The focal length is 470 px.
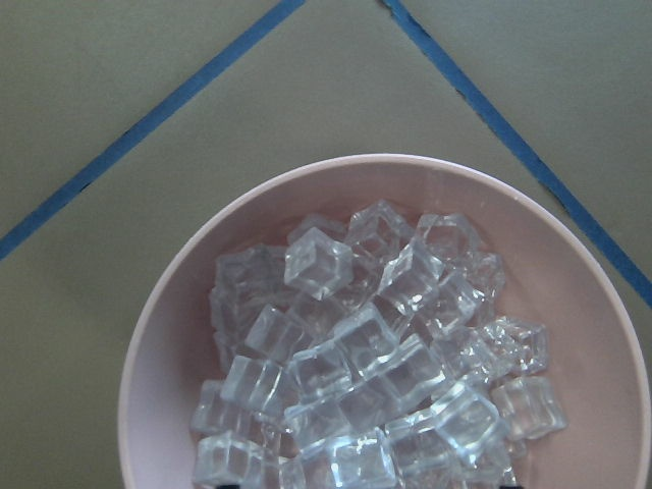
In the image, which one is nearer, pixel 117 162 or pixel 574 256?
pixel 574 256

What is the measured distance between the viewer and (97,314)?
282mm

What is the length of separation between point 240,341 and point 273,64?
6.56 inches

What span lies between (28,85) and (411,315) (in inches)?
10.58

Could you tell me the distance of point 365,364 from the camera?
213mm

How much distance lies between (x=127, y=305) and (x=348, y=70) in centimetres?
19.3

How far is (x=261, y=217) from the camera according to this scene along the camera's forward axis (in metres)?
0.204

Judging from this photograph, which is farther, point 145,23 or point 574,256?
point 145,23

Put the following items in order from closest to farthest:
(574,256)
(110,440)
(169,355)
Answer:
(574,256) → (169,355) → (110,440)

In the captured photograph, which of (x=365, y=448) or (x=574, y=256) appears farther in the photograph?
(x=365, y=448)

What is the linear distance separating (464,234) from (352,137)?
3.87 inches

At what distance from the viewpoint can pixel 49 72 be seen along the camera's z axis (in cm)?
28.9

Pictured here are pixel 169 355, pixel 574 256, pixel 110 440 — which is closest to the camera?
pixel 574 256

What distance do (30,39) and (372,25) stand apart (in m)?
0.212

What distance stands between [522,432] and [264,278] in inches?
5.53

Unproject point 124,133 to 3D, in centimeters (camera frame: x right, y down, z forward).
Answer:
(-12.3, -6.6, 28.6)

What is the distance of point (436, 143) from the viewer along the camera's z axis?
11.05 inches

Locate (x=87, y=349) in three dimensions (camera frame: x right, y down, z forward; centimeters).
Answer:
(-14.4, 6.4, 28.1)

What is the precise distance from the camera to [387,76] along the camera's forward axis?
0.283m

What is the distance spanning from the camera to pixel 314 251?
0.680ft

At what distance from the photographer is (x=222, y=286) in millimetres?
219

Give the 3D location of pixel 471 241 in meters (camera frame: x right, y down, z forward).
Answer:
(0.068, 0.000, 0.224)

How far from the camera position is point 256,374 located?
0.730 ft
